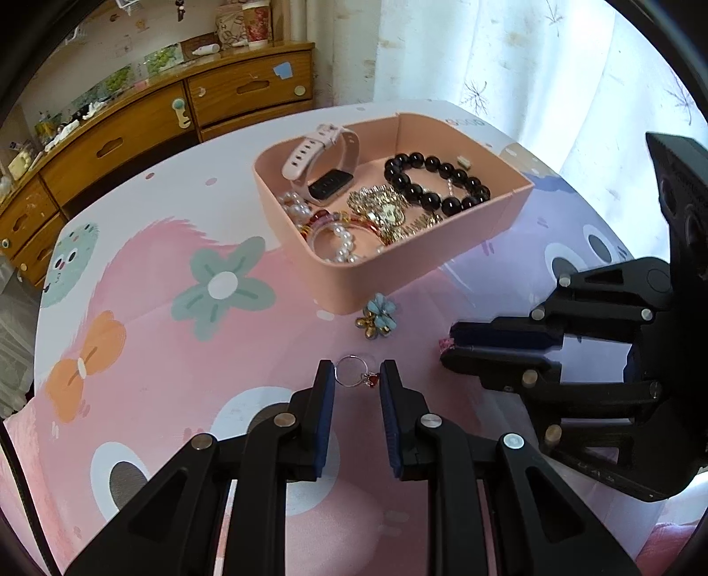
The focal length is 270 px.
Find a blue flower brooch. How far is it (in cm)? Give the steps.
Pixel: (379, 316)
Edge pixels: (364, 330), (394, 303)
Span in the image = √((394 - 364)² + (330 - 303)²) = 40 px
Actual span ≈ 2.2 cm
Depth = focal length · actual span / span in the image = 270 · 2.2 / 40 = 14.8 cm
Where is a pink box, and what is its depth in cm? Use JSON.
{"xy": [443, 248], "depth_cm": 15.8}
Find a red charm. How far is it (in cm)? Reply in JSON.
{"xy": [354, 372], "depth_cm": 14.1}
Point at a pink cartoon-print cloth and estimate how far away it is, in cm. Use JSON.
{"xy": [177, 355], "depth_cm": 13.9}
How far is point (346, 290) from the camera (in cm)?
13.5
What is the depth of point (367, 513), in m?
0.103
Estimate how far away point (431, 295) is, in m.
0.166
